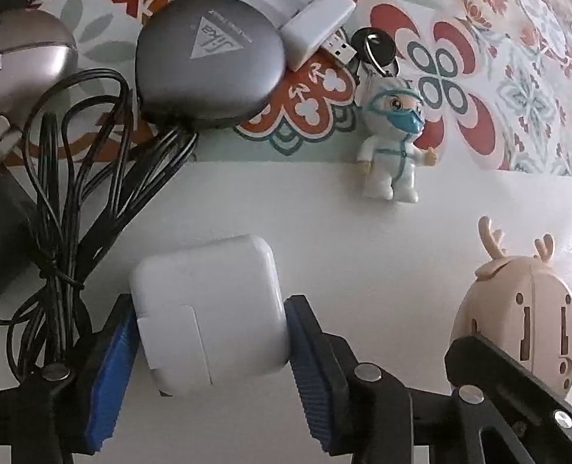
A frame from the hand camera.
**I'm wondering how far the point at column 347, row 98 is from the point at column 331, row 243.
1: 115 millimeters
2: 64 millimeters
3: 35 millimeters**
2

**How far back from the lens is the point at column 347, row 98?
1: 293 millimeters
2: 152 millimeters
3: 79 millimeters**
2

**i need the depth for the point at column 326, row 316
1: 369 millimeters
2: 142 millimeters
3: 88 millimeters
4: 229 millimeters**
2

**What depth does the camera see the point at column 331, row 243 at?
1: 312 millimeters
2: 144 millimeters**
2

